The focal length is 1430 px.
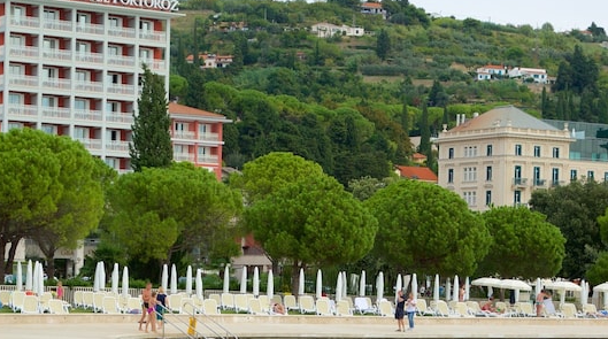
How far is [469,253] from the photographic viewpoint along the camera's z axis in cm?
7194

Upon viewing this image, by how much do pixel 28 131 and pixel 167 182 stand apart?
7.16 m

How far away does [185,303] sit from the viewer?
4577 cm

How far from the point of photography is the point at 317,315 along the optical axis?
5337 cm

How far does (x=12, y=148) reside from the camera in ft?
218

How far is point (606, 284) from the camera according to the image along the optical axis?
2848 inches

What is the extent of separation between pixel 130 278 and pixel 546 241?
2251 cm

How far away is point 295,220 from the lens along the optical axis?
66.0 metres

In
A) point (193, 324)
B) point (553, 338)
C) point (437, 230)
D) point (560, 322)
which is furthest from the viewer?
point (437, 230)

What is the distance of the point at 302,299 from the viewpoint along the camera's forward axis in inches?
2161

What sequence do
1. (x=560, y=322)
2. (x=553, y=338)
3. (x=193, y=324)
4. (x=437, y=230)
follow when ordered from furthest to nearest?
(x=437, y=230), (x=560, y=322), (x=553, y=338), (x=193, y=324)

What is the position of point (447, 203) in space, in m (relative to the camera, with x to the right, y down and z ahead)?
(7.27, 1.75, 72.41)

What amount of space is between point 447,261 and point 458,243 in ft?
3.67

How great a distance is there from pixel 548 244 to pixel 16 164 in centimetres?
2977

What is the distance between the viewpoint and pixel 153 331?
38.9 meters

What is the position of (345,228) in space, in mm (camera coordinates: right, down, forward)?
(1884, 2670, 65156)

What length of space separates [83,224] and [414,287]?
15.9 m

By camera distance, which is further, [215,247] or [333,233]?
[215,247]

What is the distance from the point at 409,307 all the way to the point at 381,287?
921 centimetres

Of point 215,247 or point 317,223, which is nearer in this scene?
point 317,223

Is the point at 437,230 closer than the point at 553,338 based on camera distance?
No

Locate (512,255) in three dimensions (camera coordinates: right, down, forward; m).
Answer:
(11.27, 4.67, 77.49)

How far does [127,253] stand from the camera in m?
73.5
